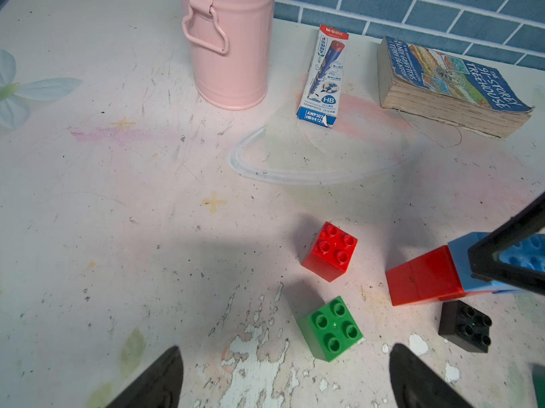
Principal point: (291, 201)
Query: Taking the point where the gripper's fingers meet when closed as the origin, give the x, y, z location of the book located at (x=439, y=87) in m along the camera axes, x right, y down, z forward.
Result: (0.213, -0.220, 0.222)
